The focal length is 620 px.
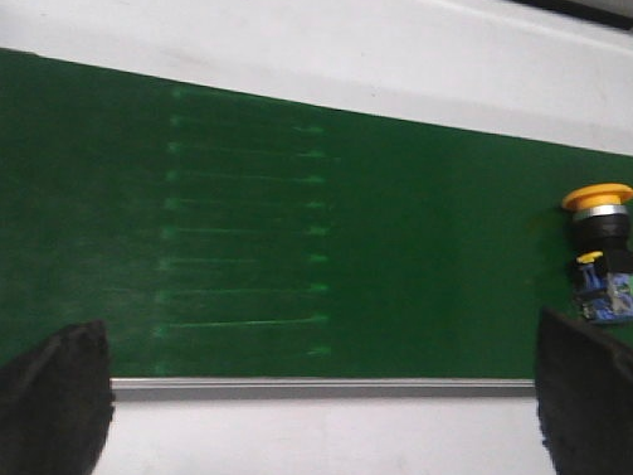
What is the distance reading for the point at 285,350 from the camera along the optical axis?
0.286 meters

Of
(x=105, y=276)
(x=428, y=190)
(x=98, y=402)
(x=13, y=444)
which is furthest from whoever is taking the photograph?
(x=428, y=190)

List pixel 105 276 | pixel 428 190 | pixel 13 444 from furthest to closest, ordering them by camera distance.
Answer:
pixel 428 190, pixel 105 276, pixel 13 444

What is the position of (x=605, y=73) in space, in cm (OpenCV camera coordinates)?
(25.3, -14.3, 53.8)

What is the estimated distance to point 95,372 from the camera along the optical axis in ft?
0.317

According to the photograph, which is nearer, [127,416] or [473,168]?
[127,416]

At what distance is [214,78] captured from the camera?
0.400 m

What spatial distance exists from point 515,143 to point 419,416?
6.93 inches

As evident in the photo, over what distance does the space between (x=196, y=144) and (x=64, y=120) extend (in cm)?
6.1

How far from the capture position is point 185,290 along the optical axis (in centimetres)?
27.8

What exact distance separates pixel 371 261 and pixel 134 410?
0.461ft

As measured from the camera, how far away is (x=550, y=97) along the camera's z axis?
0.503 m

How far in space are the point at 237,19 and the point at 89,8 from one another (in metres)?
0.095

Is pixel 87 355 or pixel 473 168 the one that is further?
pixel 473 168

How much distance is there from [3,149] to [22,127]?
0.013 meters

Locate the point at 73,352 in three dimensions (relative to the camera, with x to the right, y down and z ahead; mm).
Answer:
(-35, 17, 91)

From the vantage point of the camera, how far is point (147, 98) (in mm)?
305

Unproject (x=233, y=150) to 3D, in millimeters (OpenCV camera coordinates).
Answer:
(-42, -44, 312)

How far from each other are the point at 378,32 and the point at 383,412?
27.8cm

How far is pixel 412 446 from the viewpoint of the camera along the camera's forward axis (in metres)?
0.356

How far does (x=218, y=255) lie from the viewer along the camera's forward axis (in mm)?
291

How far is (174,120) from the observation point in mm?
306

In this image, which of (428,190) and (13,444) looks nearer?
(13,444)
